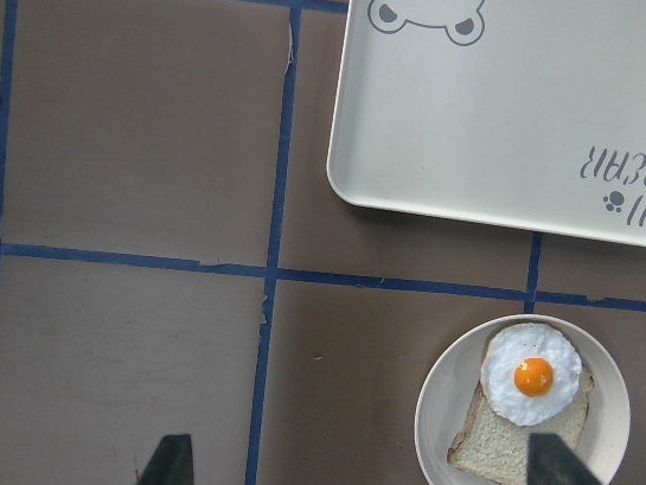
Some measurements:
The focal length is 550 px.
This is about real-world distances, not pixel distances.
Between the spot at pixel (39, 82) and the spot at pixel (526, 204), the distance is 0.442 m.
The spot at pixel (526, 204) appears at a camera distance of 0.506 m.
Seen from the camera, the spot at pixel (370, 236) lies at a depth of 0.497 m.
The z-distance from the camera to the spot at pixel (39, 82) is 0.467 m.
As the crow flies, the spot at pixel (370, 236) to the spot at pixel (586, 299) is 0.212 m.
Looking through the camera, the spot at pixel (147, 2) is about 0.471 m away.
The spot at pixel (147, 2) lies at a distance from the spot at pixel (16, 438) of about 0.399 m.
